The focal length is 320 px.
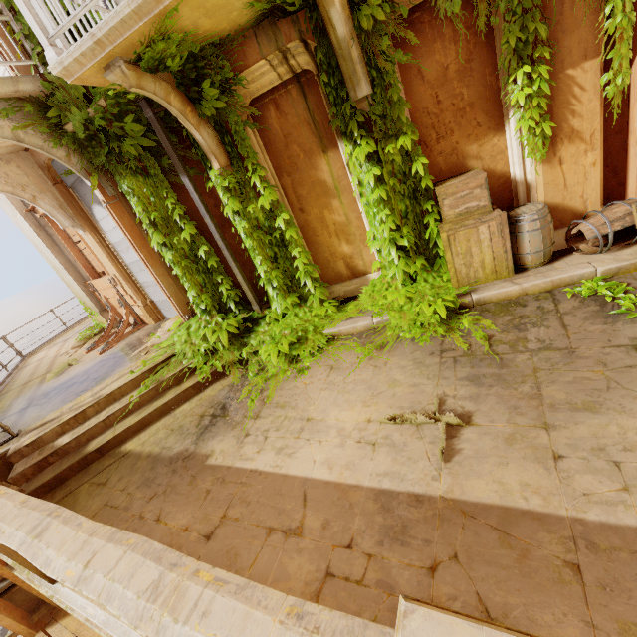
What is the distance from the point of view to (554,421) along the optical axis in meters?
2.81

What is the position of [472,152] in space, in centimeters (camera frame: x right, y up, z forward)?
(227, 245, 471)

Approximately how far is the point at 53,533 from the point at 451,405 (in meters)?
3.59

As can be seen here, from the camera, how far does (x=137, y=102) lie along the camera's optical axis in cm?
483

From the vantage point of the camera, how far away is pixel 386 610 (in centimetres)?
218

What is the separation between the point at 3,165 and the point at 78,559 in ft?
26.8

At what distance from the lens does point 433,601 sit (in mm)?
2123

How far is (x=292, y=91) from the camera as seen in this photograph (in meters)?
4.75

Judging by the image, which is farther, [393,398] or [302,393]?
[302,393]

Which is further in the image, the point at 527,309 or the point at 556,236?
the point at 556,236

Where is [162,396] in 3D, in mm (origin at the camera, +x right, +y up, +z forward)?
(-2797, -1403, 5719)

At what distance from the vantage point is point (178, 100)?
14.0 ft

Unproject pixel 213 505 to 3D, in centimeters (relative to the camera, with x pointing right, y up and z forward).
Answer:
(-115, -205, 350)

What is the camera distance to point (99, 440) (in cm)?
529

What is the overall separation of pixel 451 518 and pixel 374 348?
2509 millimetres

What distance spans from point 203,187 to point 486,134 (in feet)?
15.3

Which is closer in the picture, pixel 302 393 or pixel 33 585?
pixel 302 393

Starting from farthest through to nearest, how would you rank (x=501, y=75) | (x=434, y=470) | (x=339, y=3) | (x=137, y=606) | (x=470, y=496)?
(x=501, y=75) → (x=339, y=3) → (x=434, y=470) → (x=470, y=496) → (x=137, y=606)

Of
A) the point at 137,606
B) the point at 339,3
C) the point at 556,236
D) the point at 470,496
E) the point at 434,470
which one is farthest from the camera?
the point at 556,236

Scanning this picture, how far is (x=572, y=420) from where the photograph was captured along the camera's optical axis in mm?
2762

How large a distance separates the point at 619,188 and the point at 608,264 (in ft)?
4.69

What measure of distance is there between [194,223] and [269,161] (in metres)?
1.79

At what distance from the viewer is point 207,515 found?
11.2 feet
